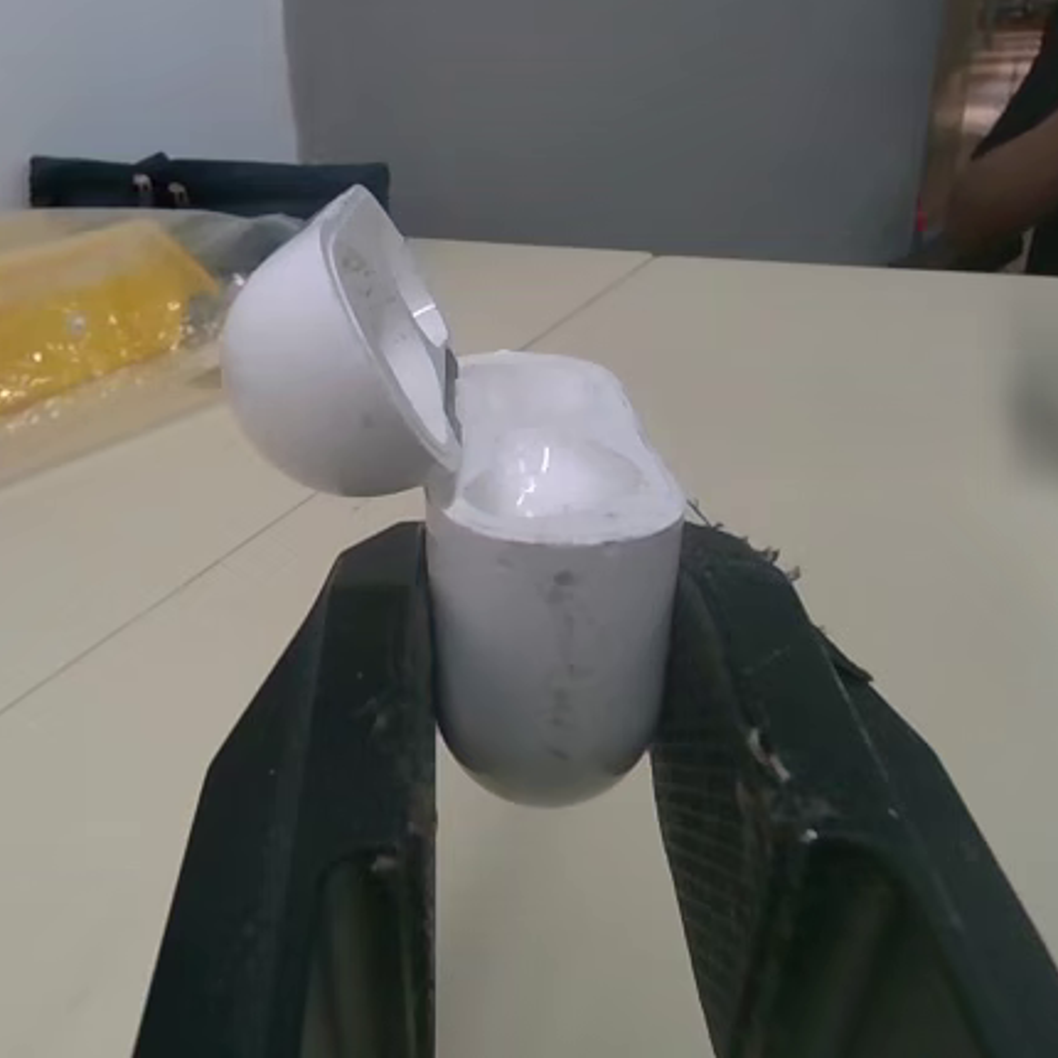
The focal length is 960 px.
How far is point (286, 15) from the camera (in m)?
0.891
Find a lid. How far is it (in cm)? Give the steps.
Location: (338, 362)
Edges: (283, 250), (399, 492)
Apparent size = √((399 - 283)² + (492 - 250)²) = 268 px
Actual size ≈ 2.1 cm
Distance from the camera = focal length · actual size / apparent size = 960 · 2.1 / 268 = 7.5 cm
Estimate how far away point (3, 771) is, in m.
0.244
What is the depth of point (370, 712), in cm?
6.4
